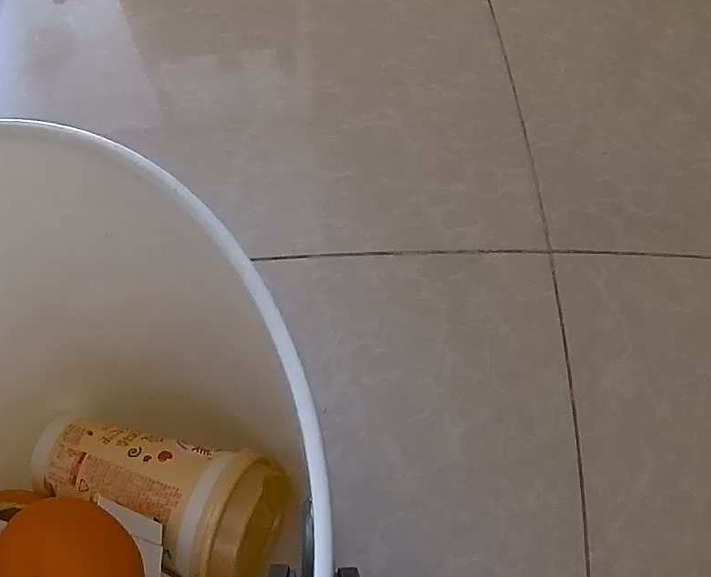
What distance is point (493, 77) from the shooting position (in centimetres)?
49.7

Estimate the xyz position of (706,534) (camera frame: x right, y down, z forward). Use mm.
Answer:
(216, 136, 348)

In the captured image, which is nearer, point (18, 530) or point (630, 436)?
point (18, 530)

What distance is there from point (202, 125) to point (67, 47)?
0.174m

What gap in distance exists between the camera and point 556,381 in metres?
0.390

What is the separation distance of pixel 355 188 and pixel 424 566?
0.247m

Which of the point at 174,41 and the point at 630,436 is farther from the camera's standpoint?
the point at 174,41

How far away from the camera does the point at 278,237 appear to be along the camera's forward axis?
440mm

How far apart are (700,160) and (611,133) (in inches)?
2.94

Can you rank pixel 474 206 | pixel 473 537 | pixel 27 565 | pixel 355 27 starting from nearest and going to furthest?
1. pixel 27 565
2. pixel 473 537
3. pixel 474 206
4. pixel 355 27

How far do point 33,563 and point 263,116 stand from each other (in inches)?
13.92

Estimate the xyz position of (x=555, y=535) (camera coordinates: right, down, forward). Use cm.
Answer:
(11.5, 13.5, 35.1)

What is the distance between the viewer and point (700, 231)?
439 mm

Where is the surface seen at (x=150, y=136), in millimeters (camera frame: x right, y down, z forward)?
(-150, -119, 483)

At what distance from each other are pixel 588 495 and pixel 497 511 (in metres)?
0.056

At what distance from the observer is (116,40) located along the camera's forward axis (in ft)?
1.740

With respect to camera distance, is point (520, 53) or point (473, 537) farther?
point (520, 53)

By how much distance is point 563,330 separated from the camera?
405 mm

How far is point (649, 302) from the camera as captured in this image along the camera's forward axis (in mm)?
413

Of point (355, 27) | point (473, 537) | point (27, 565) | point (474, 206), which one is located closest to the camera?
point (27, 565)

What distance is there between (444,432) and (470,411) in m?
0.020

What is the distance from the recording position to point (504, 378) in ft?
1.285

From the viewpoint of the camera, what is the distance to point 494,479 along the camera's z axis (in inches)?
14.39
